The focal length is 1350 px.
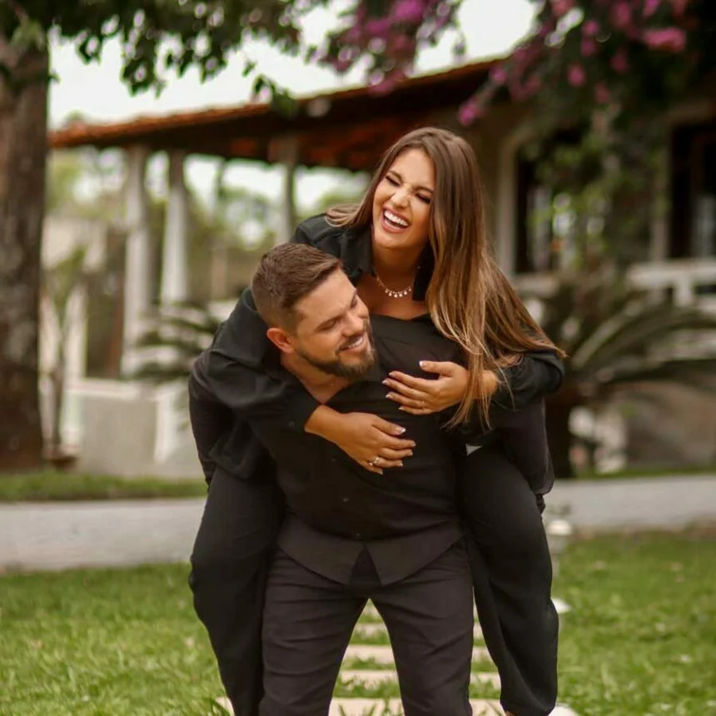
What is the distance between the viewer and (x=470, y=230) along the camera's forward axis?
305cm

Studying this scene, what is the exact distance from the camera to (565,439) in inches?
440

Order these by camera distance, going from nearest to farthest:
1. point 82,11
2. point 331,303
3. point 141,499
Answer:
1. point 331,303
2. point 82,11
3. point 141,499

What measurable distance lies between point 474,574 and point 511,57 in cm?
734

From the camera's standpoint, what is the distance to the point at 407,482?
3061mm

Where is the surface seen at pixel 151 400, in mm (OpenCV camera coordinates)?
(-2585, 528, 16938)

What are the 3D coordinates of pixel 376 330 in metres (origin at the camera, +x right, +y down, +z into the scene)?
(0.04, -0.06, 3.05)

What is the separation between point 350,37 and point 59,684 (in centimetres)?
547

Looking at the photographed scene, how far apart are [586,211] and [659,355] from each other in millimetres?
1664

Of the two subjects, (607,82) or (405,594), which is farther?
(607,82)

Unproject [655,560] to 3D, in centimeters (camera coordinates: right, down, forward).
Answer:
(166, 113, 755)

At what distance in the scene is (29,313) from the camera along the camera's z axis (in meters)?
10.9

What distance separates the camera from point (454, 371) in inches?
115

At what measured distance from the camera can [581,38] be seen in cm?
915

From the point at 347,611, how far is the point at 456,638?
0.27 m

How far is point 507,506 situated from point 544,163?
446 inches

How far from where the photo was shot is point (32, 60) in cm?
1002

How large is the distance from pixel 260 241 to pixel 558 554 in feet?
133

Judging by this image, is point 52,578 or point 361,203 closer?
point 361,203

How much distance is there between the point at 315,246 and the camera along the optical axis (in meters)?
3.09

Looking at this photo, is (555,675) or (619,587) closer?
(555,675)

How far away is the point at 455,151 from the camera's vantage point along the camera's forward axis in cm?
304

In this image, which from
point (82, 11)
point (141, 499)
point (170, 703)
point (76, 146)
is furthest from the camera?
point (76, 146)
